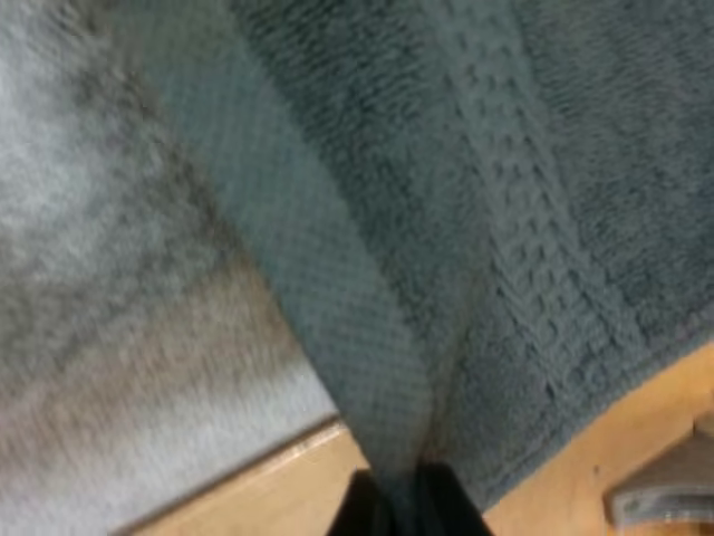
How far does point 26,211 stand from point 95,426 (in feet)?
0.178

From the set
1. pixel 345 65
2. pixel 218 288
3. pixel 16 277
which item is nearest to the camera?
pixel 345 65

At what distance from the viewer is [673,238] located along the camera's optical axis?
15.0cm

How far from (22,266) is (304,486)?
0.102 m

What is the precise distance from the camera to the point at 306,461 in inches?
7.80

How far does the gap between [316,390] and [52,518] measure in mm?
71

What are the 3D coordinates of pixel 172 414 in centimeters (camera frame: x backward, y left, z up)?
(-17.1, 5.0, -3.4)

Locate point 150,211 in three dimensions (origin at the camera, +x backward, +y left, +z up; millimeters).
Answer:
(-144, 47, 14)

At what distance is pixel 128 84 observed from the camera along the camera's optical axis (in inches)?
4.04

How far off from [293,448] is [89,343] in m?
0.067

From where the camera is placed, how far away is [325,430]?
0.197 meters

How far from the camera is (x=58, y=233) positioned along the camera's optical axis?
142mm

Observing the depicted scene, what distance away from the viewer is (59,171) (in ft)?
0.450

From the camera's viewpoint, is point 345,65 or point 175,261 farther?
point 175,261

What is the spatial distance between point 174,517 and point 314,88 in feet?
0.410

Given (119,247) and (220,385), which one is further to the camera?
(220,385)

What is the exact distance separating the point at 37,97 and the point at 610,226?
11.7cm

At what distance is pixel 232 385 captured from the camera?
0.578 feet

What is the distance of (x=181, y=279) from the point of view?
158 millimetres

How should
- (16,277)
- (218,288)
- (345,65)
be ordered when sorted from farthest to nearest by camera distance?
(218,288) > (16,277) > (345,65)

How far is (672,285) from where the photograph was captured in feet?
0.484

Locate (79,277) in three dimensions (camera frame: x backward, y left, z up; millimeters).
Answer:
(-147, 63, 0)

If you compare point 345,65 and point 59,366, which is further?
point 59,366
